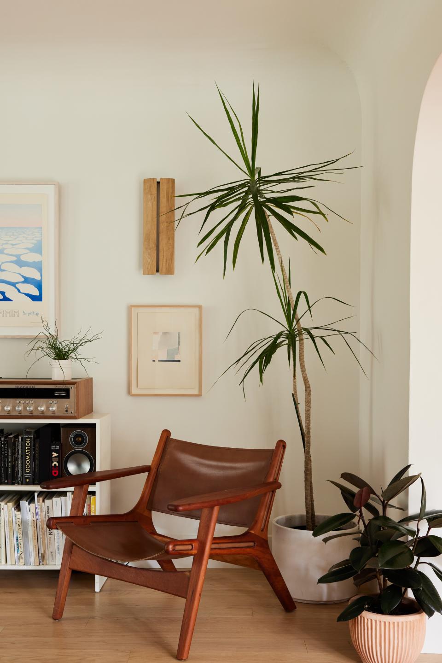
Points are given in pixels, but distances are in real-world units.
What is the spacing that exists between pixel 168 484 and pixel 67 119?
2.22m

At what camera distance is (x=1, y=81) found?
11.3 feet

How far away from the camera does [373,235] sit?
3.10 m

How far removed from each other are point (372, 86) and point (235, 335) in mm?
1565

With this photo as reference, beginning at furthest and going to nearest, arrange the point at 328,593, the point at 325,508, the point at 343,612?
the point at 325,508 → the point at 328,593 → the point at 343,612

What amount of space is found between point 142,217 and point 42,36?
107 centimetres

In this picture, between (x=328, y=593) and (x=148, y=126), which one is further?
(x=148, y=126)

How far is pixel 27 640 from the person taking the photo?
7.88 feet

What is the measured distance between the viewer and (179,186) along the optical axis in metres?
3.43

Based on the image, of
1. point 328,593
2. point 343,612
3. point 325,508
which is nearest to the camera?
point 343,612

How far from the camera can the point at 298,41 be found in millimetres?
3086

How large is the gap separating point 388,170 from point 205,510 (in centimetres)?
181

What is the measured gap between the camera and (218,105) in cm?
343

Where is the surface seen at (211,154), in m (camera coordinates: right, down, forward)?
(-0.06, -1.06, 3.44)

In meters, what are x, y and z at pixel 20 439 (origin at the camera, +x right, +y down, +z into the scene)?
(-1.05, 0.57, 3.02)

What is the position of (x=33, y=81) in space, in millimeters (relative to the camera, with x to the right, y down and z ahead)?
(-1120, -1492, 3426)

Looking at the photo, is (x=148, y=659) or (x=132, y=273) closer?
(x=148, y=659)

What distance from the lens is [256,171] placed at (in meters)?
3.01

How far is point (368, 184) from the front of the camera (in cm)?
323

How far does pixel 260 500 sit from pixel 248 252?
1490 millimetres

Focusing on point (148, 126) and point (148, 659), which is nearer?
point (148, 659)

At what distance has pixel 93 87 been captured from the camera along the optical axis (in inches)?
136

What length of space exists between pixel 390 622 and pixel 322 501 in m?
1.25
